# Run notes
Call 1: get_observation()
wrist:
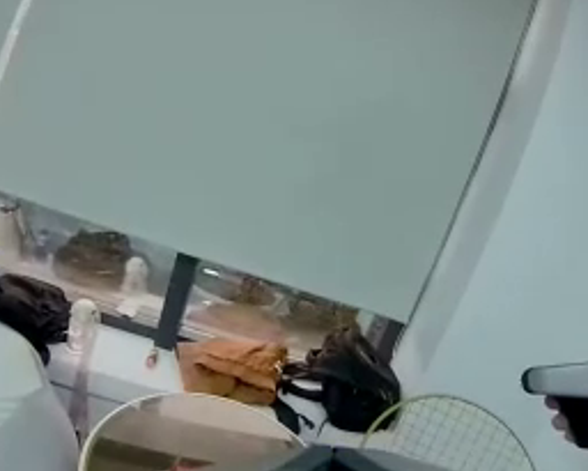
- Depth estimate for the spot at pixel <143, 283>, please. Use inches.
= 57.4
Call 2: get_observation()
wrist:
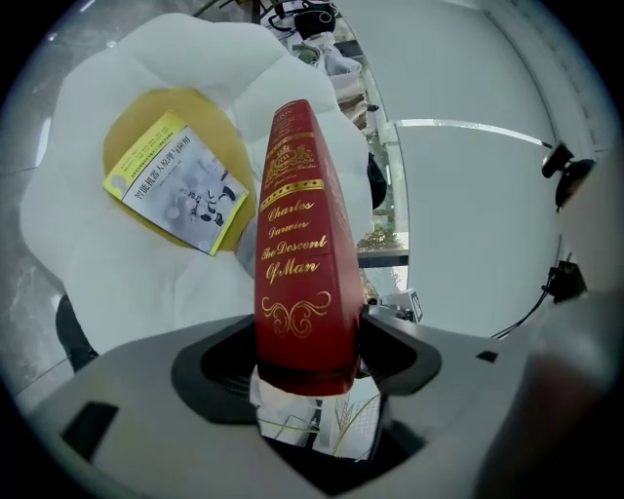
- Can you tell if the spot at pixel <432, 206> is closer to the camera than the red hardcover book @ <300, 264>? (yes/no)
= No
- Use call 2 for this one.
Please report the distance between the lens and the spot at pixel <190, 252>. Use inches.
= 9.9
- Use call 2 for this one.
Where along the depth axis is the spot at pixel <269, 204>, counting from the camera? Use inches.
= 4.0
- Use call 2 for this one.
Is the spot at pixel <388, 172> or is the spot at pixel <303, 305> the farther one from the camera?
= spot at pixel <388, 172>
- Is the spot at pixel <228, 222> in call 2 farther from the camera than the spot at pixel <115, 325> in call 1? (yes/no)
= No
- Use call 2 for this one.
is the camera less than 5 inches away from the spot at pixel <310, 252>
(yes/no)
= Yes
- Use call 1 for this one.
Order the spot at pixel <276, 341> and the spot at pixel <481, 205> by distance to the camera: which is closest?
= spot at pixel <481, 205>
